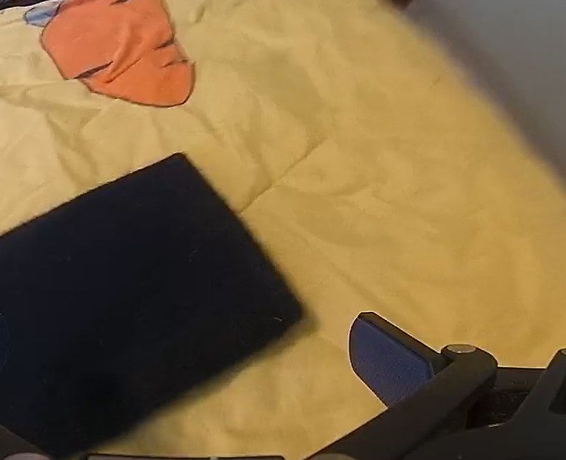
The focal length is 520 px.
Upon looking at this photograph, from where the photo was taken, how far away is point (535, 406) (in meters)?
0.074

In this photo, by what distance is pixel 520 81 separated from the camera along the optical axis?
2.522 ft

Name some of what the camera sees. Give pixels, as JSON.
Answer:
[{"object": "bedspread", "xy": [364, 157]}]

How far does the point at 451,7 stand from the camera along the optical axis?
0.891m

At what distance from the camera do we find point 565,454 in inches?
2.35

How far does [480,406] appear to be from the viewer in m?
0.086
